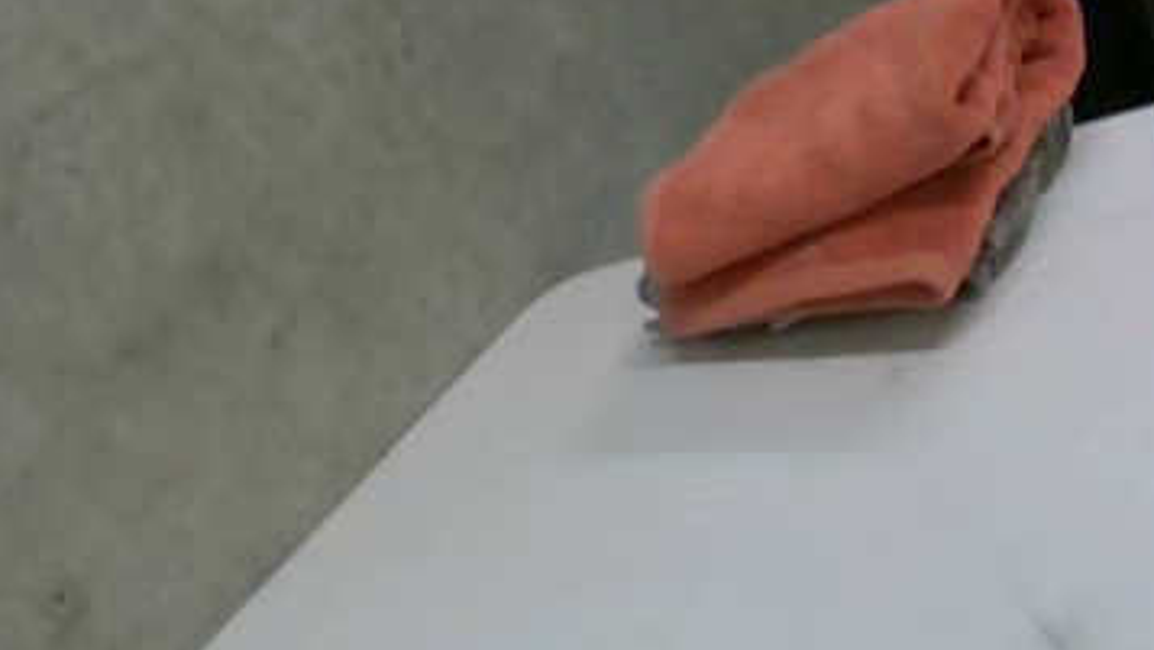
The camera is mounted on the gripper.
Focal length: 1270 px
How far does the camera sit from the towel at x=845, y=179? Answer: Depth: 59.9 centimetres.
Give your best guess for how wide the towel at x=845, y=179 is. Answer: 25.1 centimetres
